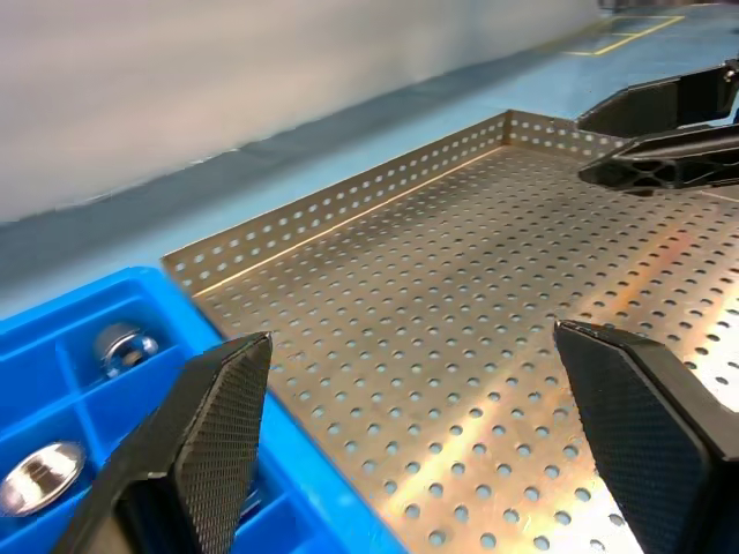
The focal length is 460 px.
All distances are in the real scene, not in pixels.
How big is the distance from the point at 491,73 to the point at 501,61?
0.248ft

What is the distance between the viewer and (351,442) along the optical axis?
22.0cm

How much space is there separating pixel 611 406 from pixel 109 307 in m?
0.264

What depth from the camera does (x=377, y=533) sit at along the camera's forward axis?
0.455 feet

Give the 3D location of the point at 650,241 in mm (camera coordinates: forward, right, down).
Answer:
(318, 202, -28)

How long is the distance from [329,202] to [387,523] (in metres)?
0.257

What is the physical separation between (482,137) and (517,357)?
0.295 meters

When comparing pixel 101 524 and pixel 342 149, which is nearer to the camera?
pixel 101 524

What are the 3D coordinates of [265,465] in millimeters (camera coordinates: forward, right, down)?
(180, -41, 74)

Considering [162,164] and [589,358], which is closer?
[589,358]

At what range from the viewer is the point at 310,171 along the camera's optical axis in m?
0.500

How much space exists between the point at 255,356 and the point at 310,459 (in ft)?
0.270

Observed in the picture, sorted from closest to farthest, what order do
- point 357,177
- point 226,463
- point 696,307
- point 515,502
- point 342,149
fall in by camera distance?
1. point 226,463
2. point 515,502
3. point 696,307
4. point 357,177
5. point 342,149

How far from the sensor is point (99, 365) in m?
0.250

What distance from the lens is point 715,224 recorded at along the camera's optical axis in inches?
12.87

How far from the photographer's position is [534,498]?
0.192m

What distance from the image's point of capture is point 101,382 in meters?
0.252

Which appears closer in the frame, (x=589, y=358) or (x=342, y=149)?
(x=589, y=358)

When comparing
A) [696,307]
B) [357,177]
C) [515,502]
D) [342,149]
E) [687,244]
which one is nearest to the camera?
[515,502]

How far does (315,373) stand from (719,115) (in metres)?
0.273

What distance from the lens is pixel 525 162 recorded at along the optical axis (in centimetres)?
44.0

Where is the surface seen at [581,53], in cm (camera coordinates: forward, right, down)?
(77.5, 37.3, -39.7)

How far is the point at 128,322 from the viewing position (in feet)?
0.858
